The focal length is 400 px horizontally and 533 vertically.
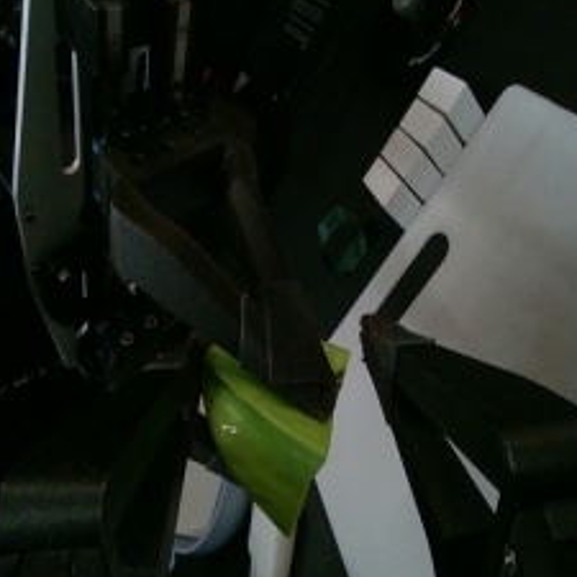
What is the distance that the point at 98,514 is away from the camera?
2.67 inches

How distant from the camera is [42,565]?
6.7cm

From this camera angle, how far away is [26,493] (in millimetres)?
69

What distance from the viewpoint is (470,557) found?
0.10 metres

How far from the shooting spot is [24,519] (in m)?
0.07

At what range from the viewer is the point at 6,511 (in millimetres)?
68

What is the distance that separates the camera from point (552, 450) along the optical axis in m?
0.07
